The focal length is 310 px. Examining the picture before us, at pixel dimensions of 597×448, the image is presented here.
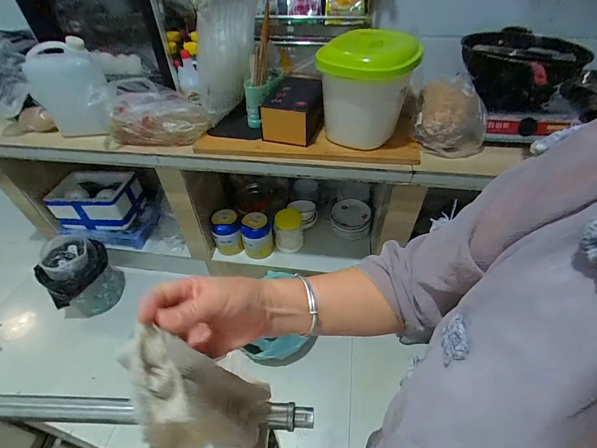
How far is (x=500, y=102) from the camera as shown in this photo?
920 millimetres

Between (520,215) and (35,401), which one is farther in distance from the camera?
(35,401)

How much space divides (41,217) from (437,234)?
1711 millimetres

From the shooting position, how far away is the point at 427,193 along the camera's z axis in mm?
972

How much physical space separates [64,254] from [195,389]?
134.6cm

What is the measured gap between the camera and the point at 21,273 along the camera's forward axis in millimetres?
1636

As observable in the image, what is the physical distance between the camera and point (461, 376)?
0.660ft

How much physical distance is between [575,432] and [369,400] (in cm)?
98.8

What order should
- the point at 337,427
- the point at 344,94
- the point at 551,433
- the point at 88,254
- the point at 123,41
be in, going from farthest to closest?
1. the point at 88,254
2. the point at 123,41
3. the point at 337,427
4. the point at 344,94
5. the point at 551,433

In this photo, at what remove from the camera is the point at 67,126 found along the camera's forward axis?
3.573ft

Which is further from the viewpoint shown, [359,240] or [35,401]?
[359,240]

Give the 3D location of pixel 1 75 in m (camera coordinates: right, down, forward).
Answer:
(-1.012, -0.506, 1.068)

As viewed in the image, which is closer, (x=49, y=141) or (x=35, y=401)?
(x=35, y=401)

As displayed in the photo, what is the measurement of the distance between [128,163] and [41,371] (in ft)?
3.345

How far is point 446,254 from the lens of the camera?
28.1cm

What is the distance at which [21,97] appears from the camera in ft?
3.619

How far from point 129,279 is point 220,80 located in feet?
3.732

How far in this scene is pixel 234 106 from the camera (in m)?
1.090

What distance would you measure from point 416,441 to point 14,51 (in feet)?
4.978

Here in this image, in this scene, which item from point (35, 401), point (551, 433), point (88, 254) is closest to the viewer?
point (551, 433)

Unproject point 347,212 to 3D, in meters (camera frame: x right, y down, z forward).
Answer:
(0.247, -0.060, 1.595)

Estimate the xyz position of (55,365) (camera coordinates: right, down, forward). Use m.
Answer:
(-1.054, 0.615, 1.362)

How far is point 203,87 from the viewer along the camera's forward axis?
1.083 meters
